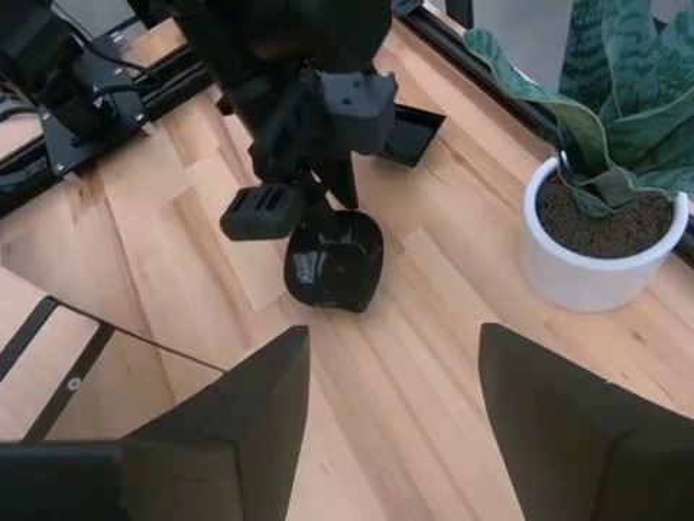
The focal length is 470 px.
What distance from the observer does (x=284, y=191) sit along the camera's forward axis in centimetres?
30.9

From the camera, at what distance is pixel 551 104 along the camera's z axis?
0.186 meters

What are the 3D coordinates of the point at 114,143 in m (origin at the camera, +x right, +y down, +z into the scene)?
(-0.268, -0.135, 0.545)

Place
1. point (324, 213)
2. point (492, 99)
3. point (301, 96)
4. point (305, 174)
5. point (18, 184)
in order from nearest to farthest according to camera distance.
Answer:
point (301, 96)
point (305, 174)
point (324, 213)
point (492, 99)
point (18, 184)

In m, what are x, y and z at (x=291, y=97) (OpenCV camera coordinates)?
(-0.035, -0.103, 0.298)

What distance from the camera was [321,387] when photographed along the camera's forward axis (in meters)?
0.362

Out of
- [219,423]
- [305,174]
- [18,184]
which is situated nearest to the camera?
[219,423]

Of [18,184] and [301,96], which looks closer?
[301,96]

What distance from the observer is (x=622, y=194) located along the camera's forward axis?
0.237 metres

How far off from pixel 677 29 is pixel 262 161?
0.236 m

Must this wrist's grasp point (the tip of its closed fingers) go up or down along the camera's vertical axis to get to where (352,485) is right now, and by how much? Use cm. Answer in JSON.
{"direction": "down", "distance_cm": 13.7}

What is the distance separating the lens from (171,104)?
56.7 centimetres

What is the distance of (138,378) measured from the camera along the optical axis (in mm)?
410

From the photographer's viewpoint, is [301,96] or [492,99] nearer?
[301,96]

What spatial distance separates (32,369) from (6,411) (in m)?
0.025

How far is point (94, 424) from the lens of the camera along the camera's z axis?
1.311 ft

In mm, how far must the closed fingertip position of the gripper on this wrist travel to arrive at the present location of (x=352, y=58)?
187

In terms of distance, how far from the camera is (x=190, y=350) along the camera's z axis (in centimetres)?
40.8

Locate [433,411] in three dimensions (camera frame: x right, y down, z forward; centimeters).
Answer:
(6.1, 10.7, 33.1)

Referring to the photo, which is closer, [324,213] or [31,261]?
[324,213]

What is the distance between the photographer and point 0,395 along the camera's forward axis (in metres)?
0.221

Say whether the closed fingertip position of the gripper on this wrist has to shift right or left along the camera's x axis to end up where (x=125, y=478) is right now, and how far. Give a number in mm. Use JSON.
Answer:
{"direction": "left", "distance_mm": 29}

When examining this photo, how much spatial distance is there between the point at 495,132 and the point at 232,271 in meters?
0.273

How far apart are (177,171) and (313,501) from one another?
1.201 feet

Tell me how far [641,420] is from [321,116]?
282mm

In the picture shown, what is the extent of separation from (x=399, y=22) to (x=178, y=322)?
0.403m

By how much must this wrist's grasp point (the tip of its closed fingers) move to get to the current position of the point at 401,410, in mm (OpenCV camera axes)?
(27, 89, 229)
